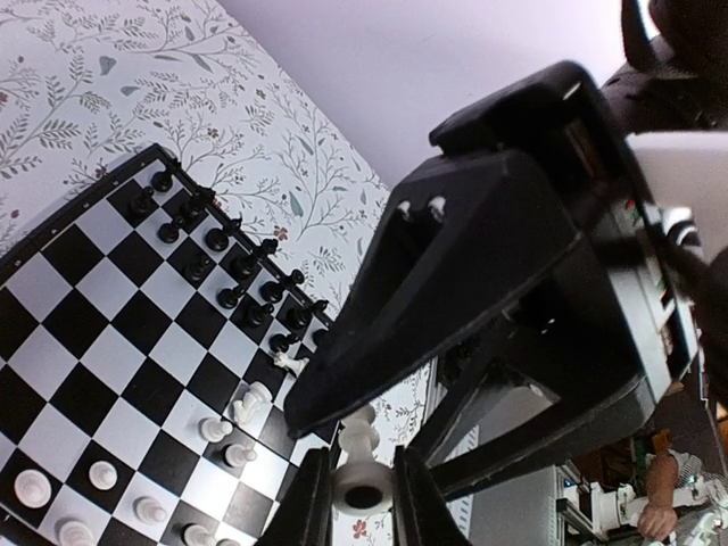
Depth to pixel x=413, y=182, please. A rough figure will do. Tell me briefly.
The camera is 107mm from pixel x=413, y=182.
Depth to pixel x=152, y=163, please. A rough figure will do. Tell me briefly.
The camera is 271mm from pixel x=152, y=163.
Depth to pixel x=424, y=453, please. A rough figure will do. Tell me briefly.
The camera is 112mm from pixel x=424, y=453.
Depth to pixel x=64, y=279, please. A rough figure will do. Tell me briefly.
The camera is 187mm from pixel x=64, y=279.
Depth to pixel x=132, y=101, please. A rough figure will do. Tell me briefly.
The camera is 293mm from pixel x=132, y=101.
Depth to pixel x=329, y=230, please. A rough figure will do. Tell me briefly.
The camera is 445mm from pixel x=329, y=230.
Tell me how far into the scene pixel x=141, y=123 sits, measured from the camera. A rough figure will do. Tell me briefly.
294mm from the camera.
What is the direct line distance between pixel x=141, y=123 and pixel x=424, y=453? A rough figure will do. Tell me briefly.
339mm
